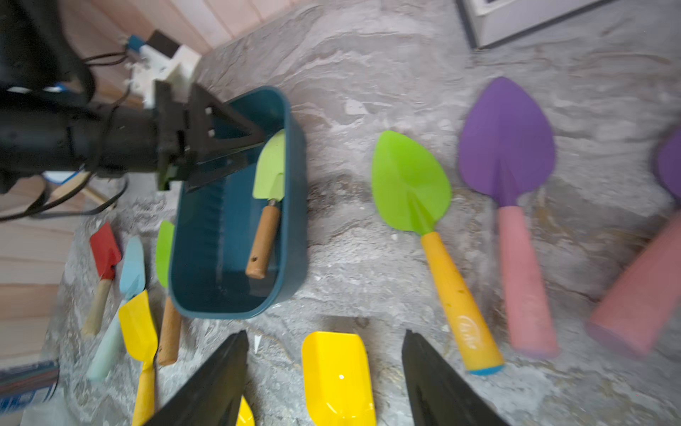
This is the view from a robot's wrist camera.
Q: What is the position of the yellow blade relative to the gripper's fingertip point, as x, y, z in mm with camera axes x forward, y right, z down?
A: (135, 10, 100)
